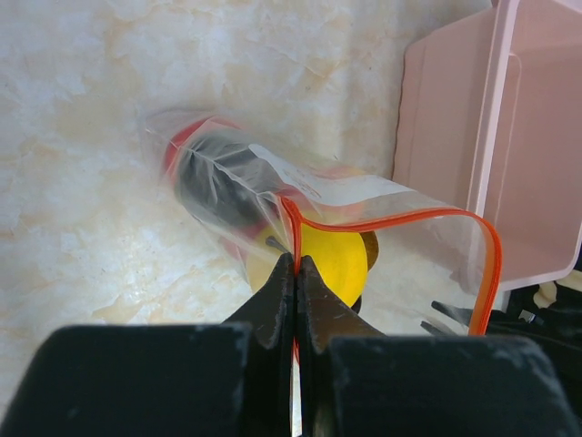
Prompt: Depth estimate for the point at (120,171), please. No need to be exact. Tell me briefly.
Response: Approximately 12 in.

Prompt: Looking at this photo, is the point at (388,113) or the point at (119,15) farther from where the picture was taken? Tell me briefly.
Response: My answer is the point at (388,113).

Prompt: What's the as-the-crow-flies distance from the point at (120,171) to the point at (388,113)? No need to be exact. Tell me briefly.
Response: About 12 in apart.

Prompt: What's the camera depth reading for the point at (149,101)? No need to be exact. Tell me briefly.
Response: Roughly 12 in from the viewpoint.

Prompt: Along the viewing direction, how far away is the point at (211,116)? No need to be exact. Tell me briefly.
Response: Depth: 13 in.

Prompt: What depth would a depth sensor at the camera report for the point at (98,13)? No need to be exact. Tell me briefly.
Response: Roughly 11 in from the viewpoint.

